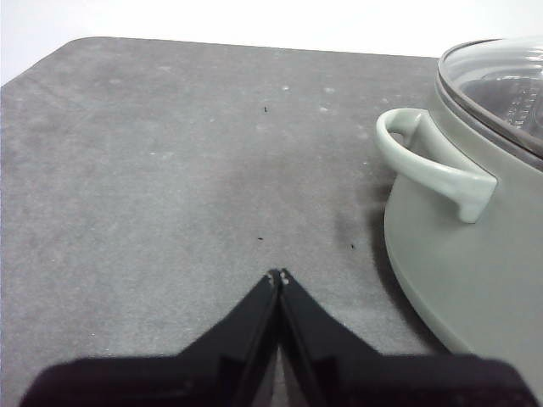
Q1. What distance is there between the steamer at x=475, y=255 and the spot at pixel x=103, y=76?
A1. Around 54.4 centimetres.

Q2. camera to the spot at pixel x=32, y=98 distance pls
A2. Approximately 48.0 centimetres.

Q3. What's the distance to the steamer at x=475, y=255 from the camera position?
A3. Looks like 18.5 centimetres.

Q4. Guess how far the spot at pixel x=196, y=324 is from the lens.
A4. Its depth is about 24.0 centimetres.

